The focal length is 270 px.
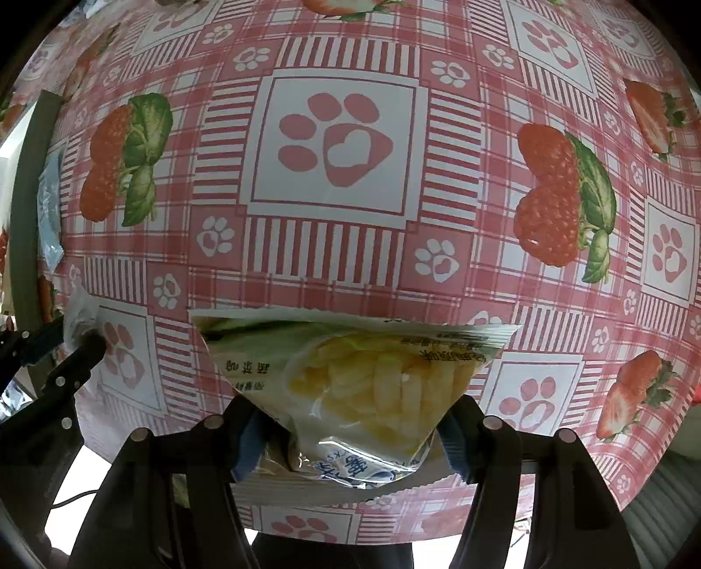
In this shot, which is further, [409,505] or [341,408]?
[409,505]

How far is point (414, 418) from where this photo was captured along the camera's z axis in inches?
3.13

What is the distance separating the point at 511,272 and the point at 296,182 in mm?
160

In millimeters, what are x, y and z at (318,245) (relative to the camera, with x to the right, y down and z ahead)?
(-20, -31, 167)

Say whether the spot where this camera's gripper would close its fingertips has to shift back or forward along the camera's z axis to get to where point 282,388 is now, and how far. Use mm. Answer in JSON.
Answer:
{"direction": "back", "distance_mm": 49}

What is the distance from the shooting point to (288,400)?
7.8 cm

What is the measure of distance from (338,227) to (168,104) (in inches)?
7.20

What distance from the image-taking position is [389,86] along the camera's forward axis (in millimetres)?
143

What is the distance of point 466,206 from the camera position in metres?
0.161

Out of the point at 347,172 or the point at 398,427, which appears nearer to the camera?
the point at 398,427

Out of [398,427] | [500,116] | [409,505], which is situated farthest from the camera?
[409,505]

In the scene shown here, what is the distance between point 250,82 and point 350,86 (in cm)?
7.4

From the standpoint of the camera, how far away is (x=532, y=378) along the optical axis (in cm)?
18.6

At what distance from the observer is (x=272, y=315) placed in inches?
3.69

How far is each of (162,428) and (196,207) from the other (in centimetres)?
21.2

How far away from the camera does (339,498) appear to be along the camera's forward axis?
9.4 centimetres

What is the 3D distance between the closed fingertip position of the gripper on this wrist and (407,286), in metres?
0.070

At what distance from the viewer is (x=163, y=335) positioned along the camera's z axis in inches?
6.94

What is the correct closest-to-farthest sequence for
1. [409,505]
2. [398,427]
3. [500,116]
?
[398,427]
[500,116]
[409,505]

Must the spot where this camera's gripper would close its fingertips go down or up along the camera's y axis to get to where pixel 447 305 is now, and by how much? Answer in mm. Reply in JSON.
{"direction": "up", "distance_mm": 29}

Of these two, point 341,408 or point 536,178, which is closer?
point 341,408

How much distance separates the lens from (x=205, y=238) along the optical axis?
165mm

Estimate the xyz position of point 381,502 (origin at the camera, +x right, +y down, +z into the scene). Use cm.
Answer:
(3.1, 20.7, 20.8)

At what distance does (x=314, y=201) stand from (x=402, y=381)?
123 millimetres

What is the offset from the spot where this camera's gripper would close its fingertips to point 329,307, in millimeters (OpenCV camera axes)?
(-15, -29, 46)

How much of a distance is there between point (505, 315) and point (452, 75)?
0.186 metres

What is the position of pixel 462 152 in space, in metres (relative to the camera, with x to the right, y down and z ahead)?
(0.076, -0.096, 0.153)
